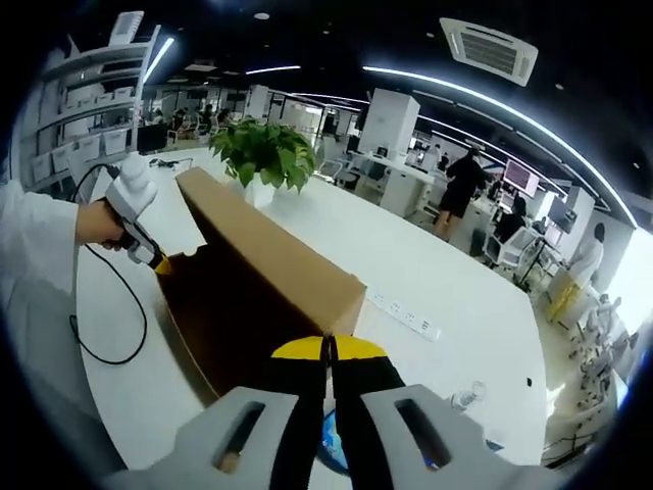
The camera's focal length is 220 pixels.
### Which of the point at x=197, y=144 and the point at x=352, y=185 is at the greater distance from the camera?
The point at x=197, y=144.

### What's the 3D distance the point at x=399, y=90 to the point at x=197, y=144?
Around 5.24 m.

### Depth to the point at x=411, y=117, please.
Around 4.70 m.

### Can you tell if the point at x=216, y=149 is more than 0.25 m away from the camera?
Yes.

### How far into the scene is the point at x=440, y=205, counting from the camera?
Around 2.49 m.

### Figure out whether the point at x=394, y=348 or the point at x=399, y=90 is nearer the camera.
The point at x=394, y=348.

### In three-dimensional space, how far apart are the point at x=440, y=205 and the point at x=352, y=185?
Around 1.67 m.

